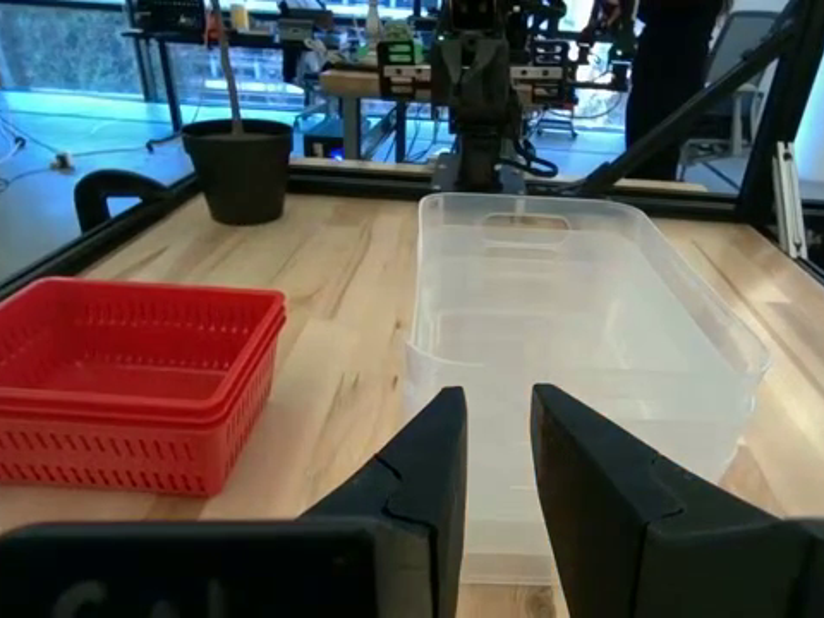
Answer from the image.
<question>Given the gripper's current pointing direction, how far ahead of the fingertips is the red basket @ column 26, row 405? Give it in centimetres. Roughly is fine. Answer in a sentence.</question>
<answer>The along-axis distance from the fingertips to the red basket works out to 13 centimetres.</answer>
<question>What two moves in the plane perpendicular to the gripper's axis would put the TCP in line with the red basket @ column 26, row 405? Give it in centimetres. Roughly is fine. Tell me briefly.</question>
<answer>The gripper should go 20 centimetres left and 7 centimetres down.</answer>
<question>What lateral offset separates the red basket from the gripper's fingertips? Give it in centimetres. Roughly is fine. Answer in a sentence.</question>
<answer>The lateral shift required before the jaws line up with the red basket is 20 centimetres left.</answer>
